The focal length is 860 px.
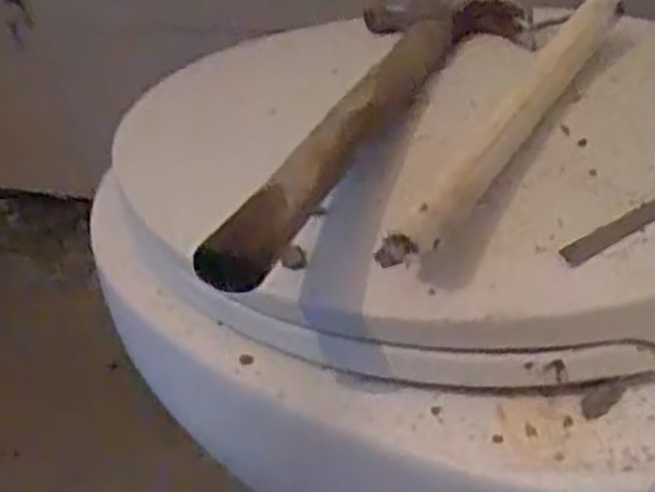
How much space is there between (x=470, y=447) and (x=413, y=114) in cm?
17.9

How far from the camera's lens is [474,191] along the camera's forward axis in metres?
0.423

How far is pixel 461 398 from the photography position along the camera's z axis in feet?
1.396

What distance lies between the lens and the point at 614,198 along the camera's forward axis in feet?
1.407

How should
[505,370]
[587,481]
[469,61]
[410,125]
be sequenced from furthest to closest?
[469,61]
[410,125]
[505,370]
[587,481]

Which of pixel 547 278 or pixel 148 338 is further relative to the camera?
pixel 148 338

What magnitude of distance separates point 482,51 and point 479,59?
0.53 inches

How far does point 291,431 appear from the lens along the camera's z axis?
467 mm

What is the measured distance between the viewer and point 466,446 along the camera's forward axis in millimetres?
404

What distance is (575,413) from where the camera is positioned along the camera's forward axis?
15.96 inches

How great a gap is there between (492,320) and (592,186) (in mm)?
97

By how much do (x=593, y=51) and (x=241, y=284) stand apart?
0.282 metres

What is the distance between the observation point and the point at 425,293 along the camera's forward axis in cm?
40.7

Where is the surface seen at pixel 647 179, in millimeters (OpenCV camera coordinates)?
(165, -34, 432)

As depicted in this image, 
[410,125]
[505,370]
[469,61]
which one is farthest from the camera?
[469,61]

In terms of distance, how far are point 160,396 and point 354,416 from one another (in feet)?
0.622

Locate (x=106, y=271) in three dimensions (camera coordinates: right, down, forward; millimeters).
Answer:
(-139, 16, 554)

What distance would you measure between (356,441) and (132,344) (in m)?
0.198

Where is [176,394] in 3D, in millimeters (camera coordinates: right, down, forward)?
(-95, 95, 556)

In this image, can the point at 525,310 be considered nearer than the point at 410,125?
Yes

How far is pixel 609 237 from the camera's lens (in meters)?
0.411

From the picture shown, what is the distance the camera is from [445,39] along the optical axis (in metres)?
0.547

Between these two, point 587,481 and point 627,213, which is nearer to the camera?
point 587,481
